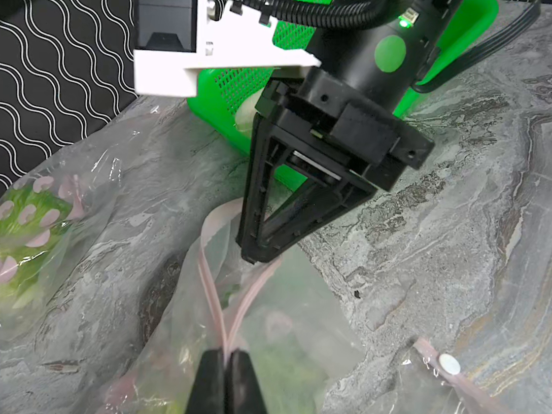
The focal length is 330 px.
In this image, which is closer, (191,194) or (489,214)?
(489,214)

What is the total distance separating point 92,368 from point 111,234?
0.544 ft

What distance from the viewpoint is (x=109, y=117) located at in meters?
0.623

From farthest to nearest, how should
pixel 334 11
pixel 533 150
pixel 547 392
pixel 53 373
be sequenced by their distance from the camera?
pixel 533 150 → pixel 53 373 → pixel 547 392 → pixel 334 11

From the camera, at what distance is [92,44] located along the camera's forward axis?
545mm

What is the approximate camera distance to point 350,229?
0.405 m

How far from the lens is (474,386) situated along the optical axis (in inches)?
12.29

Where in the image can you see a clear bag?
[307,309]

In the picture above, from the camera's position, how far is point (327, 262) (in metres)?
0.386

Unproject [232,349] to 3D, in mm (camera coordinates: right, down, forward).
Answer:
(-13, 37, 94)

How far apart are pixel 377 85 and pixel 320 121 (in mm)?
32

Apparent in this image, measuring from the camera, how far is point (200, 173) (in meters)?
0.487

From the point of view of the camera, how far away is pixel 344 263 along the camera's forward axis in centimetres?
38.3

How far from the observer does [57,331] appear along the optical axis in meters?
0.380

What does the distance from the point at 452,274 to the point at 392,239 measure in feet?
0.205

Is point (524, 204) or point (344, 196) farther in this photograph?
point (524, 204)

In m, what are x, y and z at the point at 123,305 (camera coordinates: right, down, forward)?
(-0.186, 0.111, 0.388)

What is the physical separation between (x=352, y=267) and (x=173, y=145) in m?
0.333
